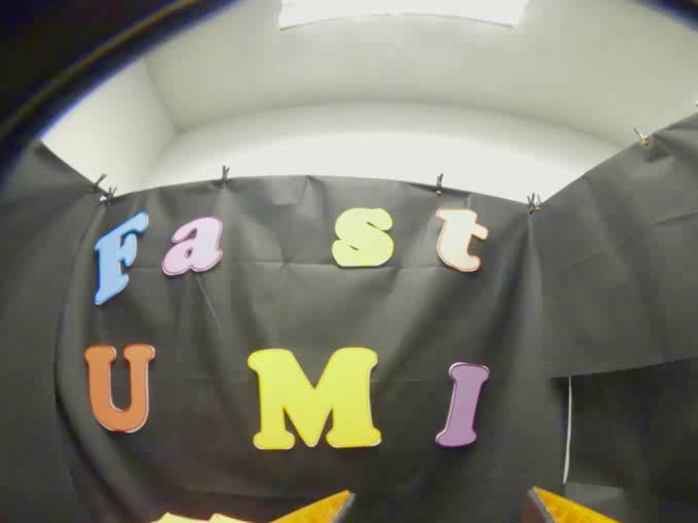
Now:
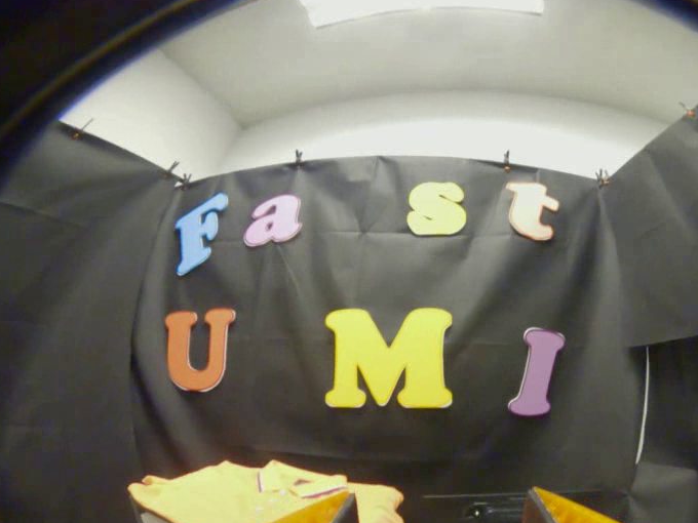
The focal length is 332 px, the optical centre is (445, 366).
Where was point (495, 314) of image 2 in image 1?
[420, 350]
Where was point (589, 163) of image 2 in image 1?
[522, 187]
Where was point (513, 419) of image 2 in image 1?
[441, 451]
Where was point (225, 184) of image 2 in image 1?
[148, 201]
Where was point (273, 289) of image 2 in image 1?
[193, 324]
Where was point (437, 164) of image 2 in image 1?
[368, 187]
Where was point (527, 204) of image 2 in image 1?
[456, 233]
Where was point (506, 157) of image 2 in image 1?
[439, 180]
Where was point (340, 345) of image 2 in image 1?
[264, 386]
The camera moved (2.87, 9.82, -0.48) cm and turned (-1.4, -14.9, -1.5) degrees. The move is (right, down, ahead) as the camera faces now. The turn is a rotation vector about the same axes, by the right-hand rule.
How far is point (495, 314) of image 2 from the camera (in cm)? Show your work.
Match in image 1: (420, 350)
Lens distortion: too large to triangulate
Depth by eye ≈ 95.1 cm
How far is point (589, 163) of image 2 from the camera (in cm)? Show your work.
Match in image 1: (522, 187)
Lens distortion: too large to triangulate
Depth by eye ≈ 102.9 cm
